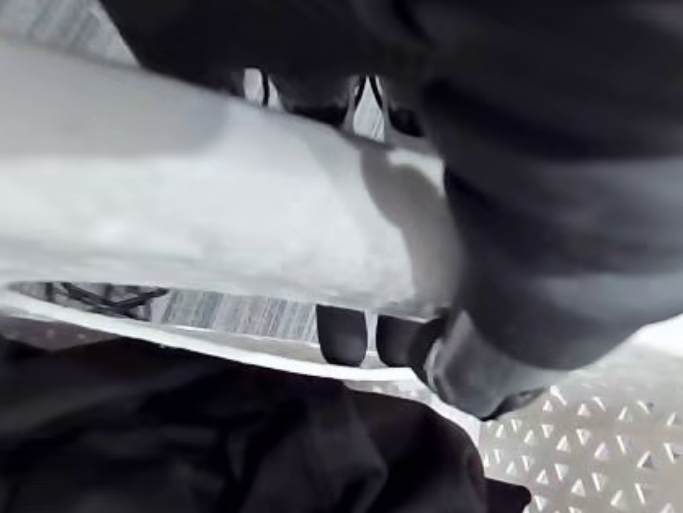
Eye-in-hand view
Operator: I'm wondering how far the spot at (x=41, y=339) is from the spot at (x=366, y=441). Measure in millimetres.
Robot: 100mm
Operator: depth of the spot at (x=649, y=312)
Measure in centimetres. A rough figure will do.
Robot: 6cm
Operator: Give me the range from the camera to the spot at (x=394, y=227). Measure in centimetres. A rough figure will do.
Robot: 7cm
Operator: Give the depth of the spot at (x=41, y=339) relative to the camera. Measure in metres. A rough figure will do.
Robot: 0.15m
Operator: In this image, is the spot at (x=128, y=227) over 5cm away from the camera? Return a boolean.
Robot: true
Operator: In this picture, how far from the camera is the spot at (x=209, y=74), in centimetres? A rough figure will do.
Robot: 8cm
